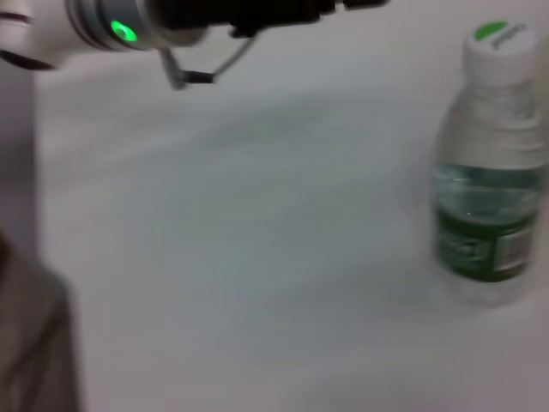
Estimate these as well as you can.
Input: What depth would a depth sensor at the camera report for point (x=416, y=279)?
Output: It's about 36.5 cm away.
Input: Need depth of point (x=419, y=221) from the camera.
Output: 40.0 cm or so.
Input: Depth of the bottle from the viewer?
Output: About 27.8 cm from the camera.
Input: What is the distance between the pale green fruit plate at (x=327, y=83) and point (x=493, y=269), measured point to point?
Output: This photo doesn't show any pale green fruit plate.
